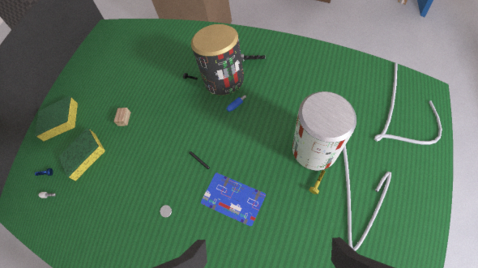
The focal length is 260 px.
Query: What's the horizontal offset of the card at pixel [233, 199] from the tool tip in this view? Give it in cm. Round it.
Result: About 5 cm left, I think.
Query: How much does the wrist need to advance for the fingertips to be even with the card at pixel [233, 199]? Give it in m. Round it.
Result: About 0.24 m.
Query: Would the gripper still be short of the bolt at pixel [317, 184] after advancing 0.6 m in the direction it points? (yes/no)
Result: no
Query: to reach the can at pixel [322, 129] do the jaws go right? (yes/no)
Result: yes
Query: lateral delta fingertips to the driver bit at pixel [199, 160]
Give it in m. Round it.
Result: Maybe 0.11 m left.
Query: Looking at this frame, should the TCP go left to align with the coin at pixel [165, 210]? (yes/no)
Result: yes
